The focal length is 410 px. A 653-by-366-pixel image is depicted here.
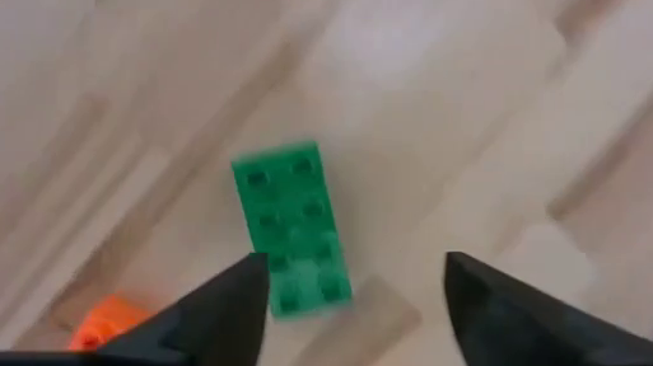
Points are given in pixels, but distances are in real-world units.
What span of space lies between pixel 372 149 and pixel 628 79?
0.119 meters

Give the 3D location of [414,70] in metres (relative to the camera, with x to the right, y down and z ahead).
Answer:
(0.036, -0.046, 0.171)

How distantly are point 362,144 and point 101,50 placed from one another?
10.7cm

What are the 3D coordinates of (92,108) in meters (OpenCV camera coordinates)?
(-0.090, -0.028, 0.158)

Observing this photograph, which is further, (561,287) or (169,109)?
(561,287)

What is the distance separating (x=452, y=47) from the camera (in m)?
0.172

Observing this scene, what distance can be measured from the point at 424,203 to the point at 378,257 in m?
0.030

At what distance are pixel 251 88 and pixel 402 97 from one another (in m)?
0.062

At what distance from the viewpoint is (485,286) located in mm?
83

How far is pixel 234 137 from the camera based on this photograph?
0.543 ft

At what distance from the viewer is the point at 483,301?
8.4cm

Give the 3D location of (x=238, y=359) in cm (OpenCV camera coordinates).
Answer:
(-1.7, 3.3, 7.6)

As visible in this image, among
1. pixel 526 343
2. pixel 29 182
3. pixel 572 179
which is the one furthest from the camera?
pixel 572 179

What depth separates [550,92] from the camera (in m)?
0.179

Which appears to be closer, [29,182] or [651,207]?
[29,182]

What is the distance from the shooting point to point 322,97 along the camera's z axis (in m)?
0.168

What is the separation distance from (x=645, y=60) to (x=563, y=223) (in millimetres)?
79

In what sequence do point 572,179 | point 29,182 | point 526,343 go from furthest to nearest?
point 572,179 > point 29,182 > point 526,343

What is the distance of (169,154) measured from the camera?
0.536ft

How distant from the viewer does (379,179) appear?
0.175 metres

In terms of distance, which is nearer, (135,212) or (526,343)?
(526,343)

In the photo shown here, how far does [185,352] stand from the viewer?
0.183ft

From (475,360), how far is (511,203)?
112 mm
